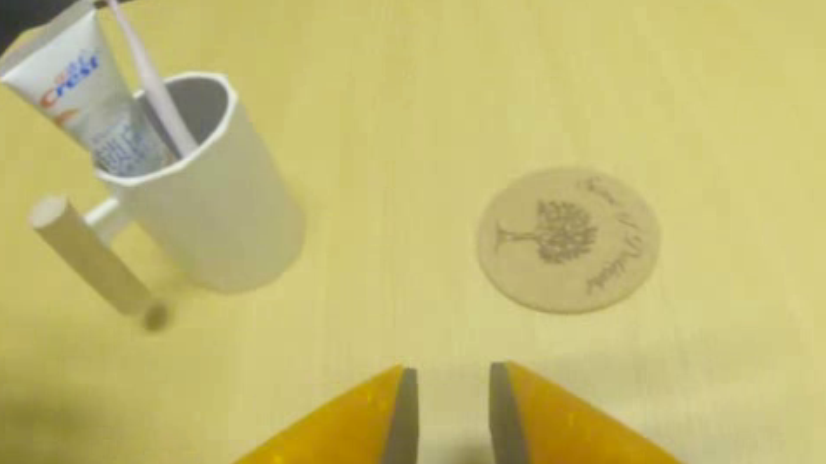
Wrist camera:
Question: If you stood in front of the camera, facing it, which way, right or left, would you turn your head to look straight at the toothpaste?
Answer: right

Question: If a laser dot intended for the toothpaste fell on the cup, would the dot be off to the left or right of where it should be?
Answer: right

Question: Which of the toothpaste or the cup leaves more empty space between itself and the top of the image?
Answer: the cup

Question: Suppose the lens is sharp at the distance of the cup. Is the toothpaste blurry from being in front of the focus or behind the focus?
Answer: in front of the focus

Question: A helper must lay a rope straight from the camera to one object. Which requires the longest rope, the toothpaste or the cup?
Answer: the cup

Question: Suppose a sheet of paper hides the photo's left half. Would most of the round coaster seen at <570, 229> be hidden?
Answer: no

